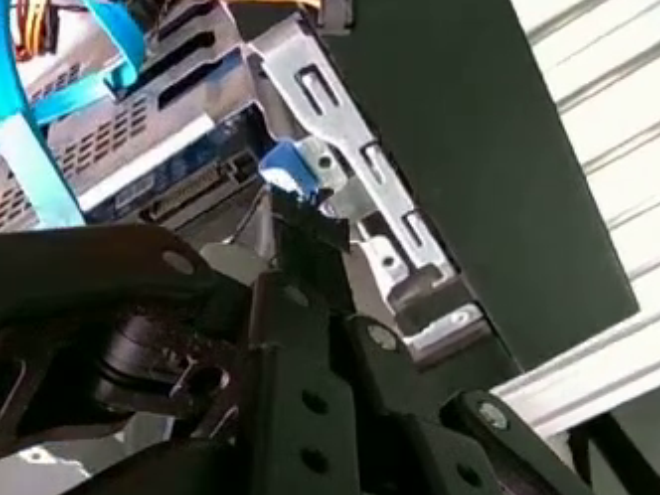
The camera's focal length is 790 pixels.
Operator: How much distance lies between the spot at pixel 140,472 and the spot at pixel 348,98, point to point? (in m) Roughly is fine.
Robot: About 0.11 meters.
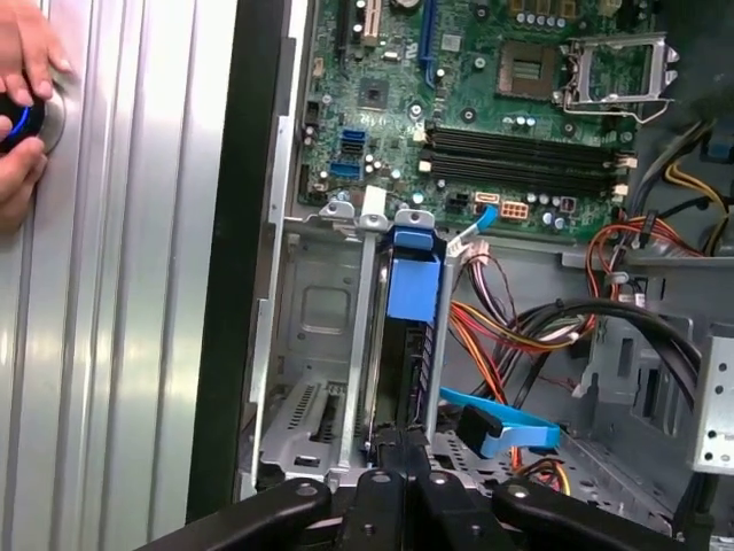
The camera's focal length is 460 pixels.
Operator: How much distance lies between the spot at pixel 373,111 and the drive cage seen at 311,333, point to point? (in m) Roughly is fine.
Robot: About 0.17 meters.
